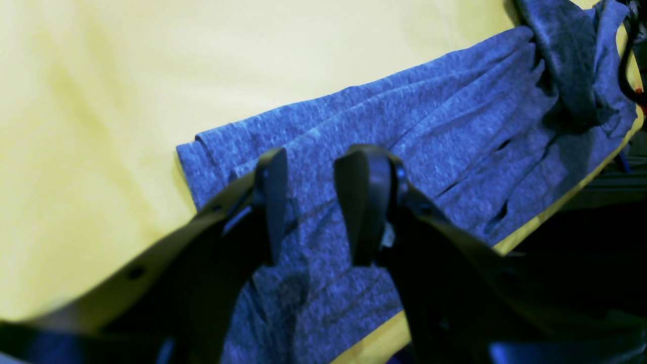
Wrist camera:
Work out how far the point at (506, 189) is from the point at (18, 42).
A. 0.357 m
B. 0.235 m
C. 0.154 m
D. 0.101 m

A.

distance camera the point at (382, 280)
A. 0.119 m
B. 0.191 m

B.

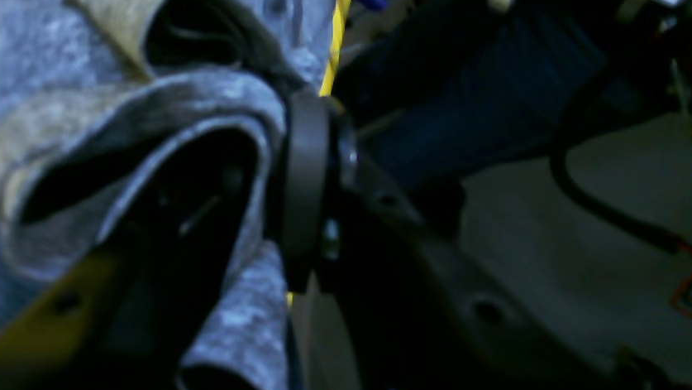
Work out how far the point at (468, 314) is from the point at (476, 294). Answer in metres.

0.005 m

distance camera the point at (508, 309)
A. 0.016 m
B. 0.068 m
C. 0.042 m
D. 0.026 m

B.

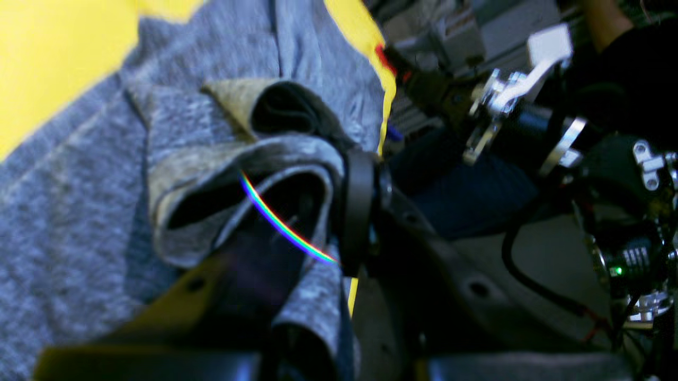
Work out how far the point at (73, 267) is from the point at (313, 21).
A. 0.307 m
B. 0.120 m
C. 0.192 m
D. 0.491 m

A.

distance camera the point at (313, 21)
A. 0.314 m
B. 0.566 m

A.

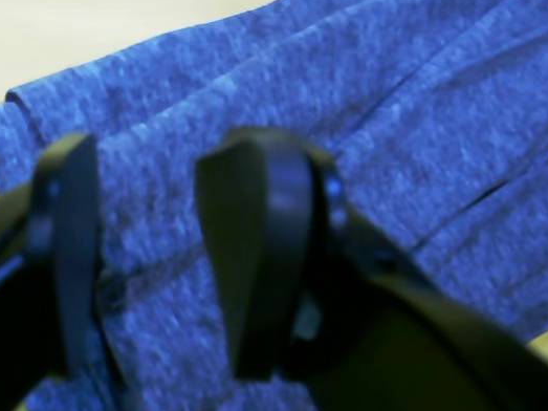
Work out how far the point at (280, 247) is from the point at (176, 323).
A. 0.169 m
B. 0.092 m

B.

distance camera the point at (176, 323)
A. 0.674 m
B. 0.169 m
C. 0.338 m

B.

